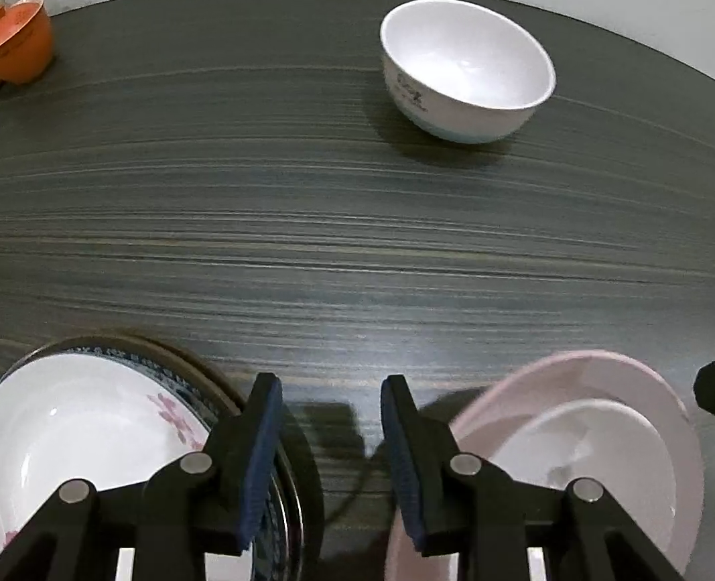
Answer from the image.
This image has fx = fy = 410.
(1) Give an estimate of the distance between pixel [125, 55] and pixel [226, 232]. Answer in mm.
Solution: 212
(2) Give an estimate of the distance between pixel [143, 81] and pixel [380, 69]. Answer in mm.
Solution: 185
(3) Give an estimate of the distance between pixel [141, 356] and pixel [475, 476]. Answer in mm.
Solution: 157
